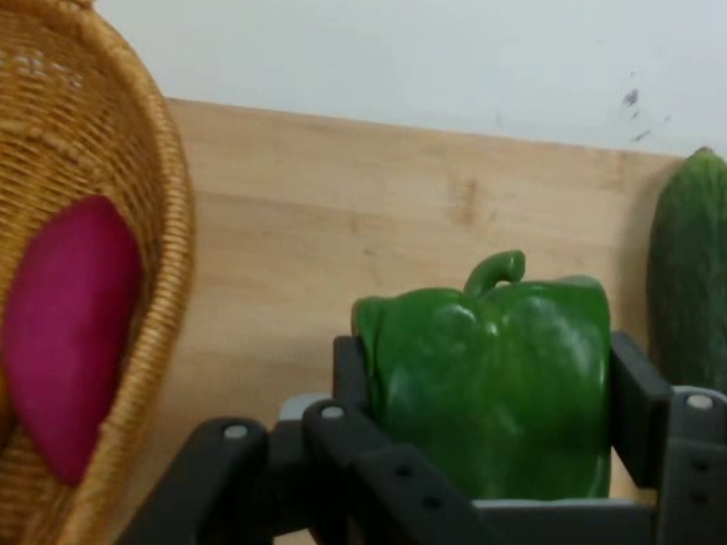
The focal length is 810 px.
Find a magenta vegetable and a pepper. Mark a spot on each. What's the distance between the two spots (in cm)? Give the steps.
Magenta vegetable: pixel (73, 294), depth ≈ 31.8 cm
Pepper: pixel (487, 373), depth ≈ 17.3 cm
Difference in the image plane ≈ 13.7 cm
Depth difference = 31.8 - 17.3 = 14.5 cm
Straight-line distance = √(difference in the image plane² + depth difference²) = √(13.7² + 14.5²) = 19.9 cm
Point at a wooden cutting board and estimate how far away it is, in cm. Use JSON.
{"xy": [325, 213], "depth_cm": 37.3}
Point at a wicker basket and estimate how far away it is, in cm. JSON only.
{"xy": [41, 112], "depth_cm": 38.7}
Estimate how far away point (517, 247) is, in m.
0.360
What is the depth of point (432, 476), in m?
0.115
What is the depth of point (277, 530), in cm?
14.3
